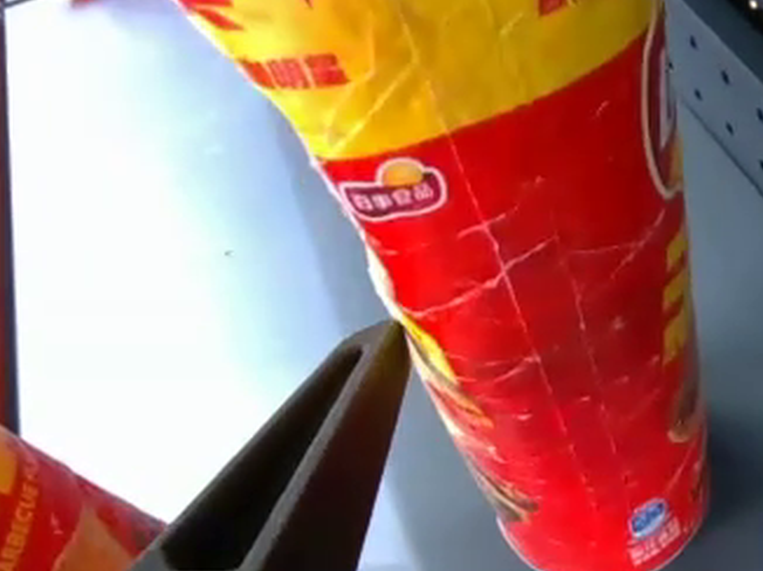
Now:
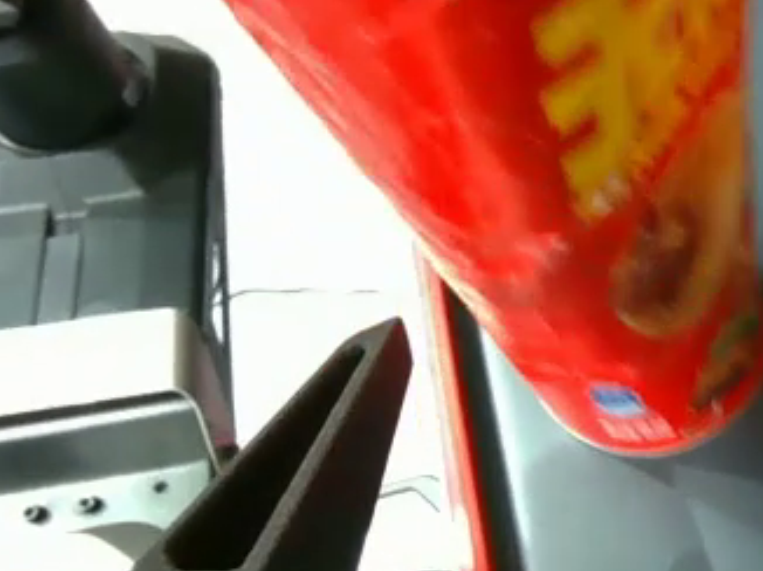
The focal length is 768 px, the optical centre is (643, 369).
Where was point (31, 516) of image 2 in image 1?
out of view
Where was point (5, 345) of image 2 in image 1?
out of view
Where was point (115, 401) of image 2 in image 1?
out of view
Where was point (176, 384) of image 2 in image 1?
out of view
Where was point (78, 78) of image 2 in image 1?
out of view
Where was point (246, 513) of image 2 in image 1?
on the gripper
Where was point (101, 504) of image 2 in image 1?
out of view
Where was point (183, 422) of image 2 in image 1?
out of view
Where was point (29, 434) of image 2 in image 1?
out of view
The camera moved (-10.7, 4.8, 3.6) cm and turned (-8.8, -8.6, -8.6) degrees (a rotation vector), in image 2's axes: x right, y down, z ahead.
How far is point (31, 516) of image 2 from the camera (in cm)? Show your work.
Match in image 1: out of view, so can't triangulate
Depth by eye ≈ 37.8 cm
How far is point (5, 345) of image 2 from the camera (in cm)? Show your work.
Match in image 1: out of view, so can't triangulate
Depth by eye ≈ 39.1 cm
